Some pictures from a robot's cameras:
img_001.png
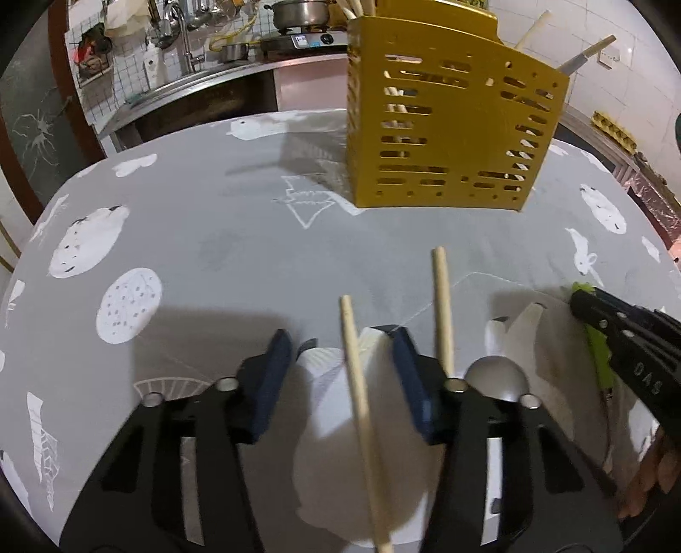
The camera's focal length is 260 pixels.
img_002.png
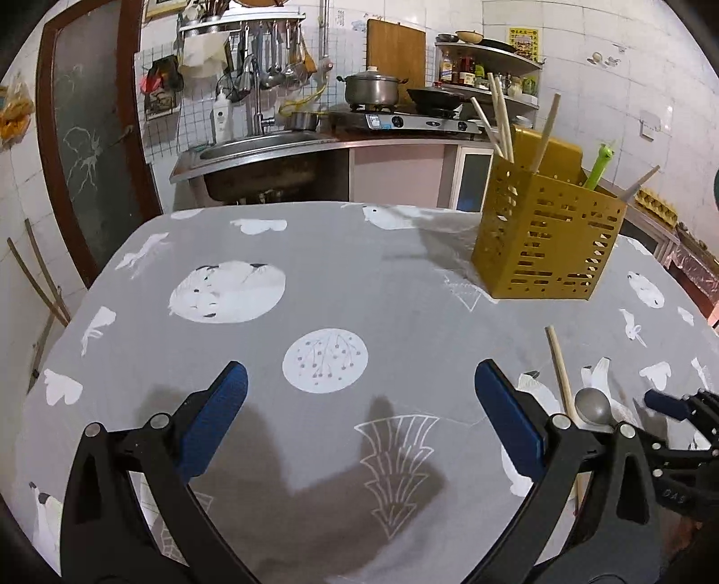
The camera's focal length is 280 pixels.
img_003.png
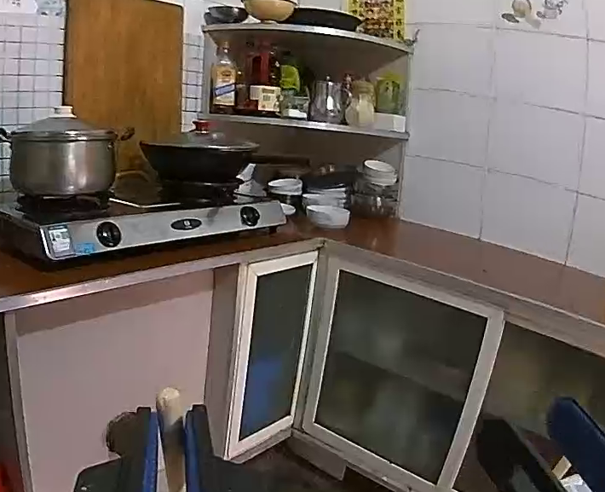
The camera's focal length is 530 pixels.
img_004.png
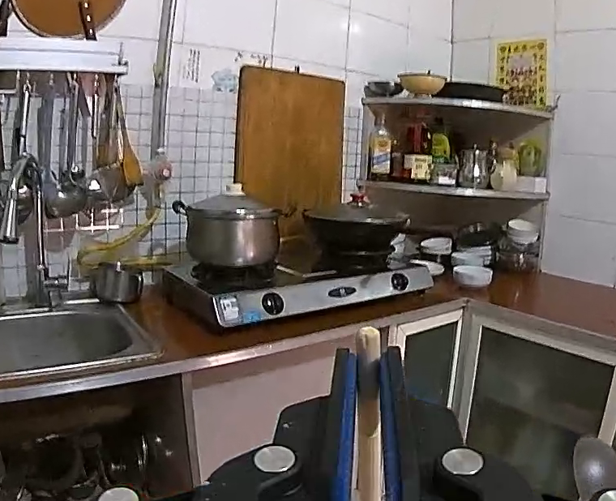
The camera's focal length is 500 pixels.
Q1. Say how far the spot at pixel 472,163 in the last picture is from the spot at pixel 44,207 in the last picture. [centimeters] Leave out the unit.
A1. 143.8

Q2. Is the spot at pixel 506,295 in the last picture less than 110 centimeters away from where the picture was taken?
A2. No.

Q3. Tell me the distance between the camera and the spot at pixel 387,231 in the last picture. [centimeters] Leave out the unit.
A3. 143.6

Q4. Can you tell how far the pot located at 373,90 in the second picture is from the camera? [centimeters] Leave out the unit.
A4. 97.6

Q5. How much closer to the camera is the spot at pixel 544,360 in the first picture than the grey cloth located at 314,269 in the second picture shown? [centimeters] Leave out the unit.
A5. 16.6

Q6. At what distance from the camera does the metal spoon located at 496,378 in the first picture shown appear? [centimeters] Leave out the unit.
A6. 10.5

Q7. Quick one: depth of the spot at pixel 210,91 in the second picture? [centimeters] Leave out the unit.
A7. 91.9

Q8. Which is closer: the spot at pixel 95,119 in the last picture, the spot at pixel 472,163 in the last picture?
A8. spot at pixel 95,119 in the last picture

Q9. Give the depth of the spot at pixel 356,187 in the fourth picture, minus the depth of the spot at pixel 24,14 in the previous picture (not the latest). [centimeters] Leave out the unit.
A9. 70.8

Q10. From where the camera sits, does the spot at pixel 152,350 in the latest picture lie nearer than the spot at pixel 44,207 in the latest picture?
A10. Yes.

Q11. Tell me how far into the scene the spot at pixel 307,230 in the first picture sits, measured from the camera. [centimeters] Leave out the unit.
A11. 16.5

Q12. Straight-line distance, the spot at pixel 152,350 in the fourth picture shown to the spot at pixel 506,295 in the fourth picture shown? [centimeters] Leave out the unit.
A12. 108.6

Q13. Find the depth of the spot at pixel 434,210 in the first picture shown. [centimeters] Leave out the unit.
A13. 18.0

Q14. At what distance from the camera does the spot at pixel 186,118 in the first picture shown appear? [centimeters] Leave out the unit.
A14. 67.6

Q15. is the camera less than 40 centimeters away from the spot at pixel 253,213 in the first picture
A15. Yes.

